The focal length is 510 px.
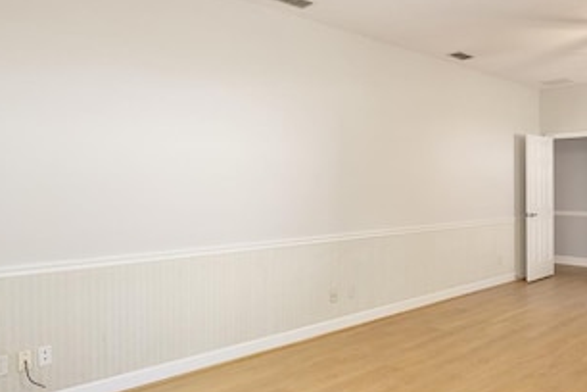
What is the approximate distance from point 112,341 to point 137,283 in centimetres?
39

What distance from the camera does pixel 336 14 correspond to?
4.44 metres

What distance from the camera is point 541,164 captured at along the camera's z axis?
7.17 metres

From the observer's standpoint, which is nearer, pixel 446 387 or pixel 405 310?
pixel 446 387

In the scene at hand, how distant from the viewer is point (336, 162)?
4.81 metres

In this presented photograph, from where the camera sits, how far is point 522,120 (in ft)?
23.4

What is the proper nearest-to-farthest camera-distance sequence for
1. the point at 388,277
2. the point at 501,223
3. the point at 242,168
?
the point at 242,168, the point at 388,277, the point at 501,223

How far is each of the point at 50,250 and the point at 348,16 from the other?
2996 millimetres

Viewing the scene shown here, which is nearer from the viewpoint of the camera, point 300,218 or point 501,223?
point 300,218

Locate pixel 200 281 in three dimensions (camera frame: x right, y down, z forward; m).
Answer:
(-0.67, 0.63, 3.93)

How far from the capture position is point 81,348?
3.43m

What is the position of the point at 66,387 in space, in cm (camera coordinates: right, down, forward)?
(-139, 118, 338)

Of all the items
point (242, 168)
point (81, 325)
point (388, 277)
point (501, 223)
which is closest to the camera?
point (81, 325)

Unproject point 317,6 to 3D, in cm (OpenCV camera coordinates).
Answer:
(23, -160, 427)

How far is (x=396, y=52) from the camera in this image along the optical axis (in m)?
5.36

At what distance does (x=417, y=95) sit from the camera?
559 centimetres

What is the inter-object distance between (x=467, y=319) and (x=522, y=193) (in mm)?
2940

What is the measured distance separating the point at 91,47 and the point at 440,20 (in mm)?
2910

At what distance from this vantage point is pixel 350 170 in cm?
493

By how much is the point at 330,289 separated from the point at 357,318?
473 mm

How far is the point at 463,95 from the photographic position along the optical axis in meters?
6.18

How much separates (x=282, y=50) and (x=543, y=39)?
2663 mm

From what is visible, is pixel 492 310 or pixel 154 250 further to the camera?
pixel 492 310
